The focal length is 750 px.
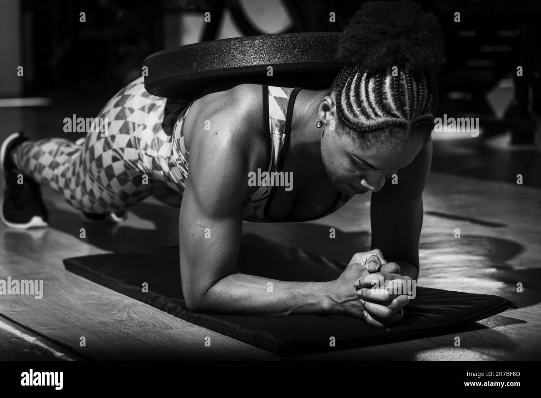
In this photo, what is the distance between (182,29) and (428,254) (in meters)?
8.22

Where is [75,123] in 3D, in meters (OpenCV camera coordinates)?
(-1.37, -0.53, 5.29)

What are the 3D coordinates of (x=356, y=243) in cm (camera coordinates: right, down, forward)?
(24, 13, 212)

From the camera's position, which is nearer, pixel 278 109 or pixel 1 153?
pixel 278 109

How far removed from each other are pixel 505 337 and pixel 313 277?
18.7 inches

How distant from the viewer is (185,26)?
9680mm

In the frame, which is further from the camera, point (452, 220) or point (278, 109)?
point (452, 220)

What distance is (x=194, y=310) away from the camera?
1.40 metres

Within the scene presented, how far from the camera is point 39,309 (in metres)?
1.53

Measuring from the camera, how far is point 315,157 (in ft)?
4.57

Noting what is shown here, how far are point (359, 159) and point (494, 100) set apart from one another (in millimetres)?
6778

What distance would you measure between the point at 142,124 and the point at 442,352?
864mm

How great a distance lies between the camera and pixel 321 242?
2154 millimetres

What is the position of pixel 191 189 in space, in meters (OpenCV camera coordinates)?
(-0.14, -0.02, 1.31)

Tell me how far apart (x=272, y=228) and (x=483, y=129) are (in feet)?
10.7

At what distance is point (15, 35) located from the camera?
32.1ft

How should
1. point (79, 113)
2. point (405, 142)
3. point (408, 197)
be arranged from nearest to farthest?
point (405, 142) → point (408, 197) → point (79, 113)

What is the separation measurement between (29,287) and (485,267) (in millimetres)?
1071

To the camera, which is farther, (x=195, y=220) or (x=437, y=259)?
(x=437, y=259)

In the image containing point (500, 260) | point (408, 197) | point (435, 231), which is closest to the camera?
point (408, 197)

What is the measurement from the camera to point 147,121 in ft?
5.62

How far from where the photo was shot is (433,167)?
354 centimetres

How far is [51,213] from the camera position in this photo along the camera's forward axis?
2.54m
